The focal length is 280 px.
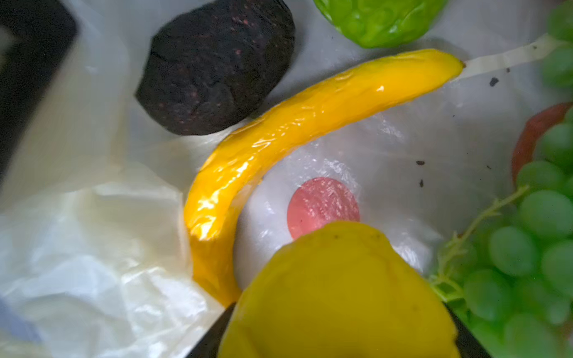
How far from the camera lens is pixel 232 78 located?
0.450 feet

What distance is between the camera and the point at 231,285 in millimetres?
173

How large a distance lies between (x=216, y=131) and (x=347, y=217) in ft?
0.285

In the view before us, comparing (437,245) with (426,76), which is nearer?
(426,76)

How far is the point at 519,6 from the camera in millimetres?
126

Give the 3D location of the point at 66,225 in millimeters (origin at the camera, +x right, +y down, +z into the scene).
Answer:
(-85, 16, 130)

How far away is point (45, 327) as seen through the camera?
0.135 metres

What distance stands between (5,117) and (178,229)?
0.080 m

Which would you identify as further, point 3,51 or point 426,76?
point 426,76

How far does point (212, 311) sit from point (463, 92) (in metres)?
0.165

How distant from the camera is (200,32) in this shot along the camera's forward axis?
0.439 ft

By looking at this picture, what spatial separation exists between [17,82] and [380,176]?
0.480 feet

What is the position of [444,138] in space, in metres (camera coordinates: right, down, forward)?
(0.090, -0.021, 0.143)

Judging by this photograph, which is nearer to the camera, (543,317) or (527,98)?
(543,317)

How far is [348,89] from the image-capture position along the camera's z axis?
0.129 m

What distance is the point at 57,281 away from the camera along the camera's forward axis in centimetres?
13.6

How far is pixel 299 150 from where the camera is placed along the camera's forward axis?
0.558ft

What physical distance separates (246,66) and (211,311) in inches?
4.25

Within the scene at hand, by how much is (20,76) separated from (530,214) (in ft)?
0.561

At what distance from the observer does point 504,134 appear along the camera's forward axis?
13.3cm

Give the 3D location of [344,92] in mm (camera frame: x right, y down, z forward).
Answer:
(29, -40, 130)
